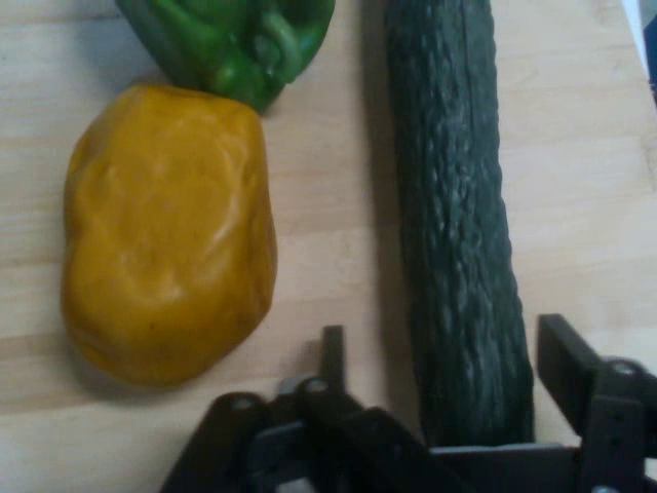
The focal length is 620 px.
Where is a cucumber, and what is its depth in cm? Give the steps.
Location: (456, 235)
Edge pixels: (400, 227), (506, 216)
Size in pixels = √((506 - 400)² + (227 - 216)²) = 107 px
Physical size ≈ 3.3 cm
Distance from the camera = focal length × physical size / size in pixels = 620 × 3.3 / 107 = 19.1 cm
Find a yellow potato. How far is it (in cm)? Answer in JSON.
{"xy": [168, 235], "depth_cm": 16.0}
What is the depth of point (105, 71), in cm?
23.0
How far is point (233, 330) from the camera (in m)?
0.168
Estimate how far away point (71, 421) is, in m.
0.196
